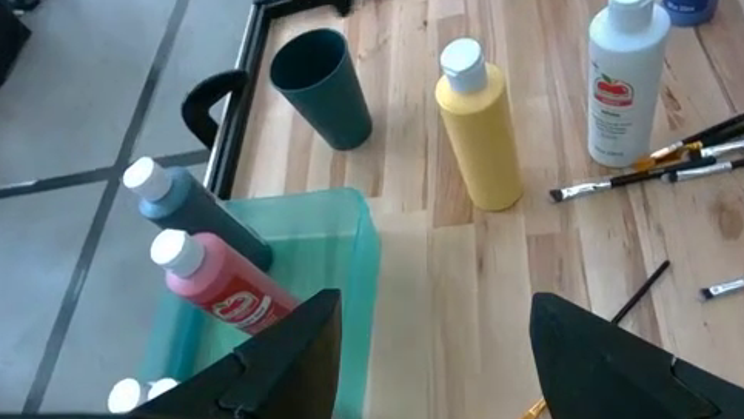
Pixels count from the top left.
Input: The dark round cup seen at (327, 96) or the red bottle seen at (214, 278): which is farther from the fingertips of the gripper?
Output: dark round cup
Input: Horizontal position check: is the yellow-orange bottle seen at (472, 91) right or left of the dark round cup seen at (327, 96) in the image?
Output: right
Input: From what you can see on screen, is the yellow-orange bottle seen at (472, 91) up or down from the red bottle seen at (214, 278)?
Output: up
